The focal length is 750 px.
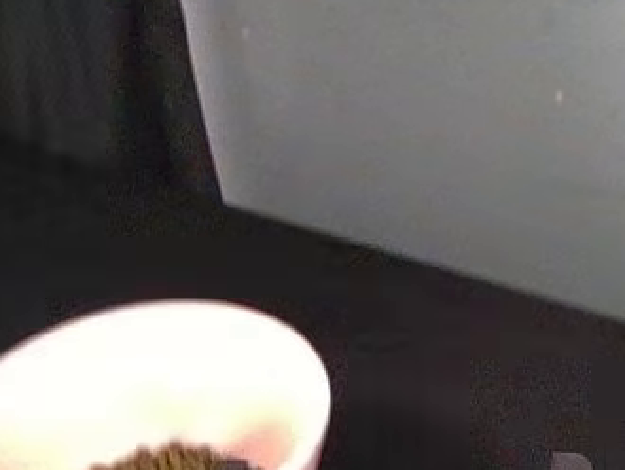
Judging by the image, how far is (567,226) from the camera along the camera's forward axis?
757mm

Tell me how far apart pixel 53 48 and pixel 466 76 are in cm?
49.7

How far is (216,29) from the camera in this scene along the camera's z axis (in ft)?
3.174

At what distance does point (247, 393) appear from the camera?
12.54 inches

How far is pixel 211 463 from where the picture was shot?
32.7 centimetres

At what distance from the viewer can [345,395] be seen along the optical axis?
38.8 centimetres

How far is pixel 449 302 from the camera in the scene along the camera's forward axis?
0.454 m

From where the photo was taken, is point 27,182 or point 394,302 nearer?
point 394,302

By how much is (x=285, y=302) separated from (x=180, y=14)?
1.716 ft

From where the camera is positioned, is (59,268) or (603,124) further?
(603,124)

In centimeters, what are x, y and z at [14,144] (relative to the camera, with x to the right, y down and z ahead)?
(-30.9, -9.4, 78.4)

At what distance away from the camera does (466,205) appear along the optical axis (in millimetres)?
826

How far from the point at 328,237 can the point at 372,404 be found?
18.8 centimetres

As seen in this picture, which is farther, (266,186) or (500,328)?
(266,186)

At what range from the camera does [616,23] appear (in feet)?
2.134

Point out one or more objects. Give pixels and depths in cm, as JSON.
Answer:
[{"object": "bowl", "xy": [103, 376], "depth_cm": 31.8}]

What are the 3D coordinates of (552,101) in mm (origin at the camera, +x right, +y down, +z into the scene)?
(235, -131, 716)

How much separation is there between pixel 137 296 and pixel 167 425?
0.583 feet
